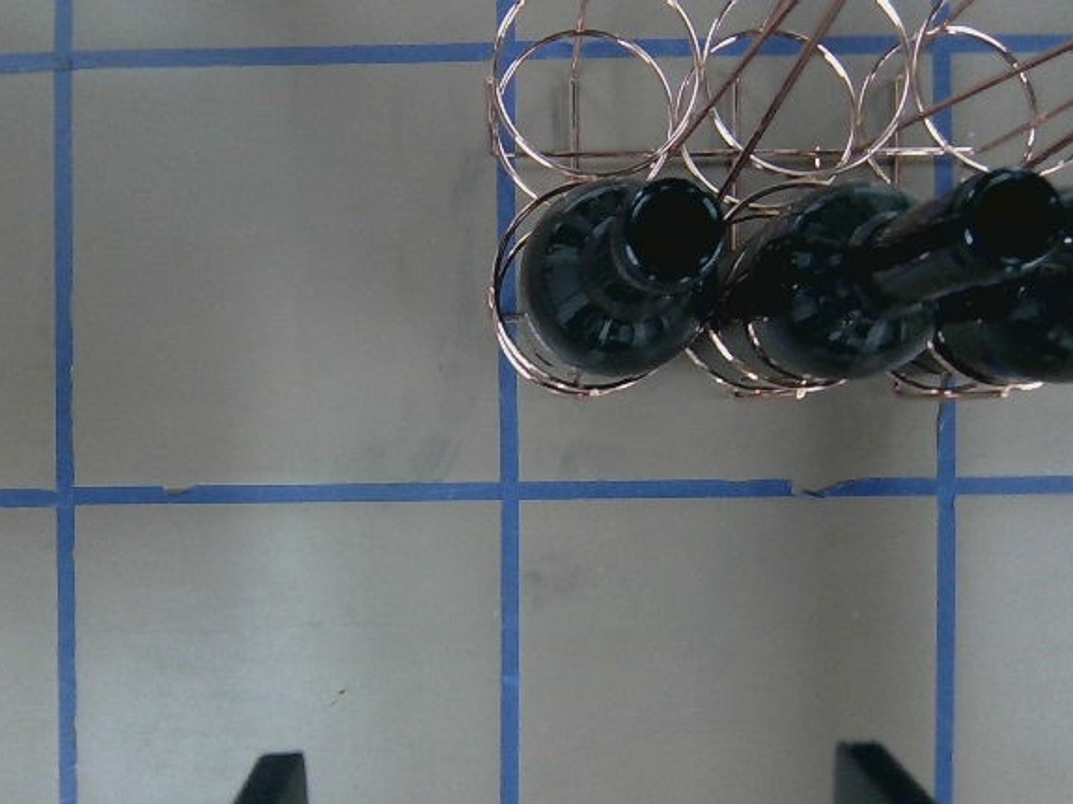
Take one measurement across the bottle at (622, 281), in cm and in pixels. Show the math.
Physical size ≈ 6.9 cm
Edge pixels: (622, 180), (622, 375)
Apparent size = 375 − 180 = 195 px
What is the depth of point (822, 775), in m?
0.472
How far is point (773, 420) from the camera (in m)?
0.469
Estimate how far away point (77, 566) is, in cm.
47.4
